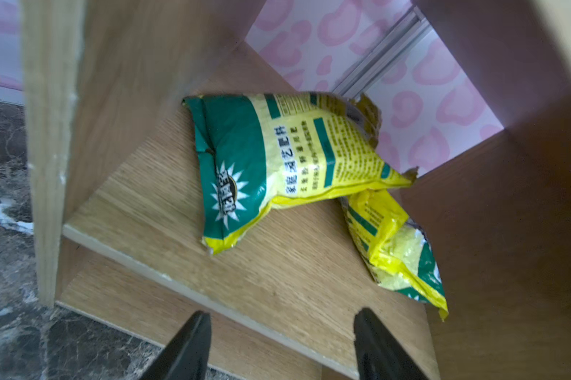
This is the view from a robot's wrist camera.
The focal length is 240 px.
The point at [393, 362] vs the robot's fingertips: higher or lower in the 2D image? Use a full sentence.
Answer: The point at [393, 362] is lower in the 2D image.
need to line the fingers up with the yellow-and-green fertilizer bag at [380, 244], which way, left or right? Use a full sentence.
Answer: With respect to the fingers, the yellow-and-green fertilizer bag at [380, 244] is located on the right.
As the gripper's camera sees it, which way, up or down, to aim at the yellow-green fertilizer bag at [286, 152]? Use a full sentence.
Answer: Per the wrist feed, pointing the jaws at the yellow-green fertilizer bag at [286, 152] needs a move up.
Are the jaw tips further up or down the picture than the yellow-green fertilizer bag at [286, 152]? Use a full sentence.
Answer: In the picture, the jaw tips appear further down.
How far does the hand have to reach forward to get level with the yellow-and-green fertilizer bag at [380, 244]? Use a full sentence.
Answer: The forward distance from the fingertips along the gripper's axis to the yellow-and-green fertilizer bag at [380, 244] is 79 mm.
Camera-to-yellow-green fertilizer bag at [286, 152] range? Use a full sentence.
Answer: Looking through the camera, the yellow-green fertilizer bag at [286, 152] is about 145 mm away.
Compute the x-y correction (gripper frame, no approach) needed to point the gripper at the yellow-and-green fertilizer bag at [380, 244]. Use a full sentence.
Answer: In the end effector's frame, pointing the fingers straight at the yellow-and-green fertilizer bag at [380, 244] calls for a shift of 72 mm to the right and 27 mm down.
